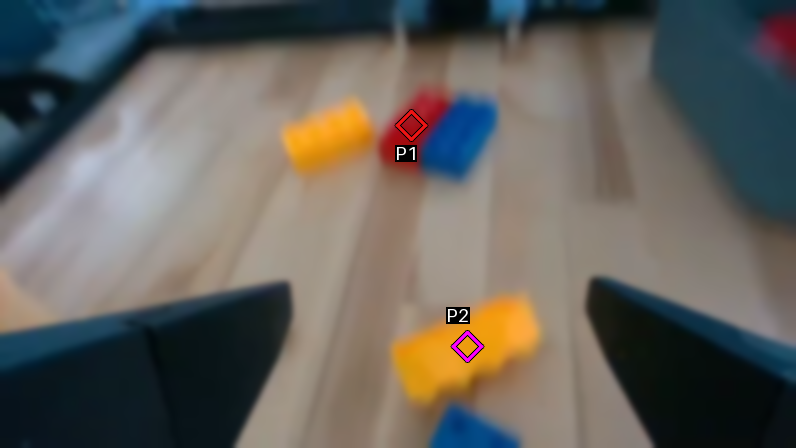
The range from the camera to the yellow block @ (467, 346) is 180 millimeters.
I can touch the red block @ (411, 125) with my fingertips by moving 4 millimeters to the left, 26 millimeters up and 195 millimeters forward.
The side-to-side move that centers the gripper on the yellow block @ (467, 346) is 19 millimeters to the right.
